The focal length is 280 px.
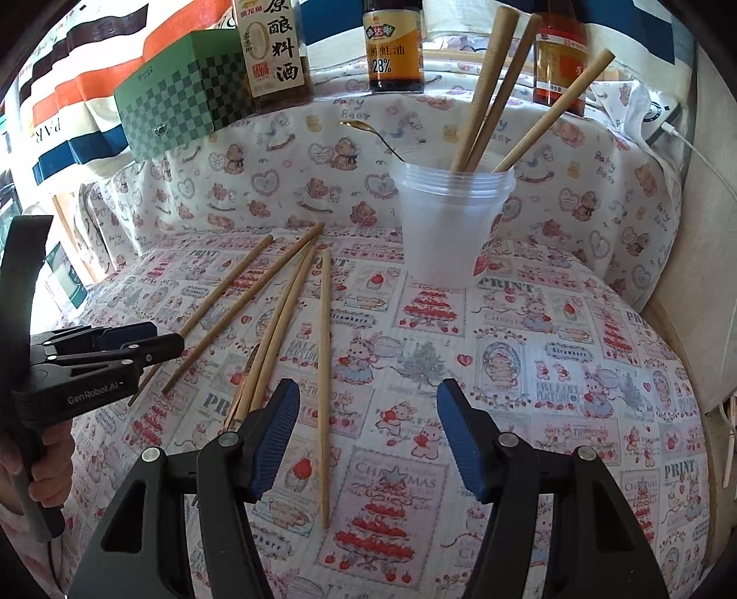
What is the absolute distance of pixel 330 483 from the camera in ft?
0.43

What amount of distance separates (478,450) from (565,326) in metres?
0.18

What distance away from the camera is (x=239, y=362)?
194 millimetres

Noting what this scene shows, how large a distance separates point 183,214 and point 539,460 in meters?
0.46

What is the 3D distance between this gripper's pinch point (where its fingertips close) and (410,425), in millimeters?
45

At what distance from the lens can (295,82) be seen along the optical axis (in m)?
0.22

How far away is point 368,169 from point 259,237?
159mm

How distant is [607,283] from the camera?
27.0cm

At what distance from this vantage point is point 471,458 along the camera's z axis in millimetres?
71

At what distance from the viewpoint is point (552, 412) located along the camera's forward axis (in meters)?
0.14

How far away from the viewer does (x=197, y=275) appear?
28.2 cm

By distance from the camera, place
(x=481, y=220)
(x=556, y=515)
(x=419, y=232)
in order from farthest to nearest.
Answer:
1. (x=419, y=232)
2. (x=481, y=220)
3. (x=556, y=515)

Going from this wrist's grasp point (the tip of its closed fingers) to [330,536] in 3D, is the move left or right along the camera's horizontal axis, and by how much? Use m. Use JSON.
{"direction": "left", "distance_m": 0.021}

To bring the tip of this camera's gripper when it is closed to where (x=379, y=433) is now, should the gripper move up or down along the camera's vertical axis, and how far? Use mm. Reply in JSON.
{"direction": "down", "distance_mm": 34}

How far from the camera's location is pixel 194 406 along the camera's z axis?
0.548 feet

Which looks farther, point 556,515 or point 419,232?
point 419,232

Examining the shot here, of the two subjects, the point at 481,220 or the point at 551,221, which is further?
the point at 551,221

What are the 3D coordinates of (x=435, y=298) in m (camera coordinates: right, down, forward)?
(0.054, -0.010, 0.225)

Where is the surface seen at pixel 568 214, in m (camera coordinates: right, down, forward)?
(0.213, -0.103, 0.234)

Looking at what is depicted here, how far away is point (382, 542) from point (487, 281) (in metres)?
0.22

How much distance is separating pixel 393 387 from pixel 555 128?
0.878ft

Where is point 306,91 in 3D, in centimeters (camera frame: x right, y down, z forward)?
(-6.7, -23.4, 23.1)

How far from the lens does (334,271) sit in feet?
0.86

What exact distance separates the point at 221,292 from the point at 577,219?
0.38 meters

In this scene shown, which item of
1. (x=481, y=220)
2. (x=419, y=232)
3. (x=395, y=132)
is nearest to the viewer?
(x=481, y=220)

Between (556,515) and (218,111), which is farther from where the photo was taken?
(218,111)

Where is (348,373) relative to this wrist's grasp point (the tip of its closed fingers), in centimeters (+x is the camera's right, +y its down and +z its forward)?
(-1.4, 0.5, 5.3)
